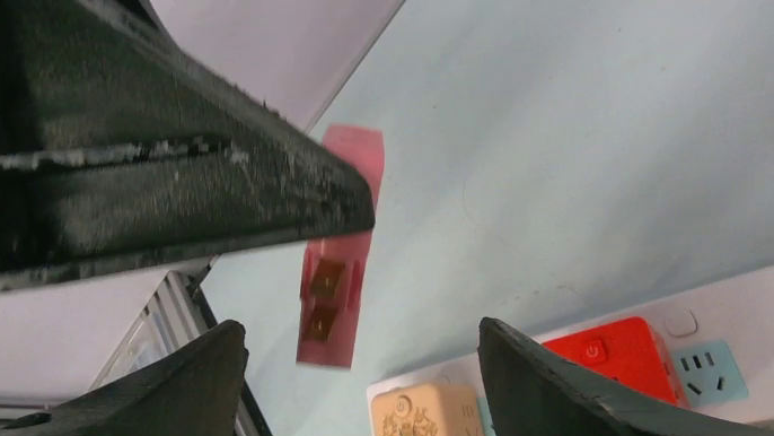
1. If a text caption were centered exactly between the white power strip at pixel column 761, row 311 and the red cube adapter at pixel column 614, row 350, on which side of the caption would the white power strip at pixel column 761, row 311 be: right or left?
Right
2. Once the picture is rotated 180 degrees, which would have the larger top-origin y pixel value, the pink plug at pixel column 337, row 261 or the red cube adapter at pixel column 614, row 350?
The pink plug
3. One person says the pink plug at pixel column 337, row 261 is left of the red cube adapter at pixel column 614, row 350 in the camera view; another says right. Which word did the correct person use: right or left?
Left
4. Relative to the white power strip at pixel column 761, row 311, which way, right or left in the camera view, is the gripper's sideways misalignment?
Left
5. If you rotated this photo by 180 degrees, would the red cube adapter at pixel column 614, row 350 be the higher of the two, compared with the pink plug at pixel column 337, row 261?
Yes
